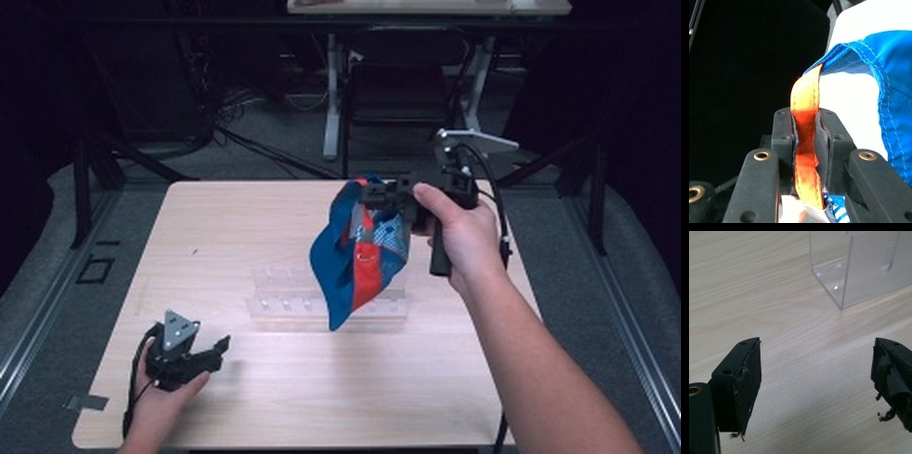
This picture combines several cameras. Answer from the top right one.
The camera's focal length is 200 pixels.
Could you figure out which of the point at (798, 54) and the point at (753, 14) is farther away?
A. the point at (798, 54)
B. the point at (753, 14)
A. the point at (798, 54)
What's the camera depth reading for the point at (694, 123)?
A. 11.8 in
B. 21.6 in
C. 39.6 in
C. 39.6 in
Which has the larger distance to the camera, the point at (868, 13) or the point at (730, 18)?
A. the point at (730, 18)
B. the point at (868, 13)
A. the point at (730, 18)
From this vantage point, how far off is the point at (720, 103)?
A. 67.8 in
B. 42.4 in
B. 42.4 in
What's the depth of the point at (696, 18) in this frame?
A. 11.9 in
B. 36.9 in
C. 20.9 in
B. 36.9 in
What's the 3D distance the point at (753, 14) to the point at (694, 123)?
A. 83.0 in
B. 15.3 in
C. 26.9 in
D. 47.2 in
C. 26.9 in
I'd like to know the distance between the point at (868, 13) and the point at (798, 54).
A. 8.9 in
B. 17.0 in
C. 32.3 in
C. 32.3 in
